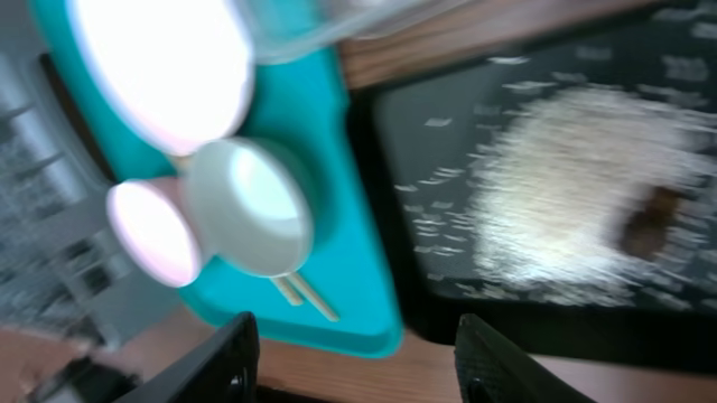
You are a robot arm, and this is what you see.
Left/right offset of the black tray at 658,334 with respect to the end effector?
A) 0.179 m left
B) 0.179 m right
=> B
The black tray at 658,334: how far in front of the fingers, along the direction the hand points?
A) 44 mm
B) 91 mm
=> B
